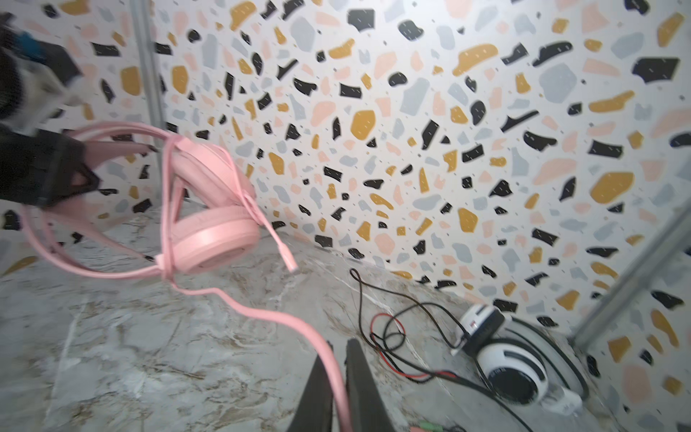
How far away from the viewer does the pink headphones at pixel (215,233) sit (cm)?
25.1 centimeters
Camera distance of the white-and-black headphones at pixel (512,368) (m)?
0.381 meters
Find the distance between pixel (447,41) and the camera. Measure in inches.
18.3 inches
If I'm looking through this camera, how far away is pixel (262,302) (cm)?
49.7 centimeters
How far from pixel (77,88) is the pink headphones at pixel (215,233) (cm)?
20.6 centimeters
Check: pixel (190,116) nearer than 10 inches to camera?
nope
